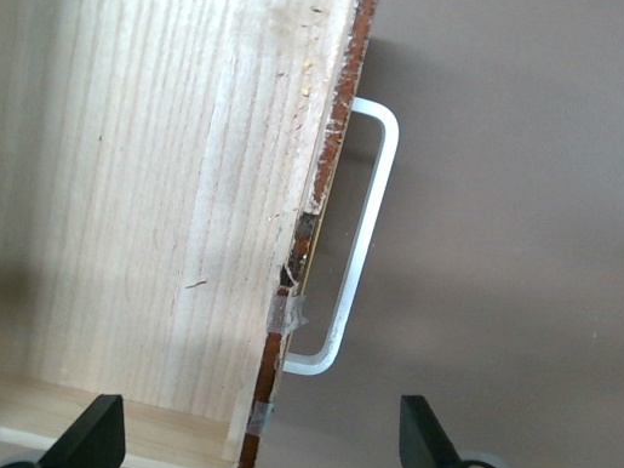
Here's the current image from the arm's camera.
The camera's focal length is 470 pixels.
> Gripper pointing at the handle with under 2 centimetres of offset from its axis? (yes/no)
no
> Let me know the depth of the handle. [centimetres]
28.5 centimetres
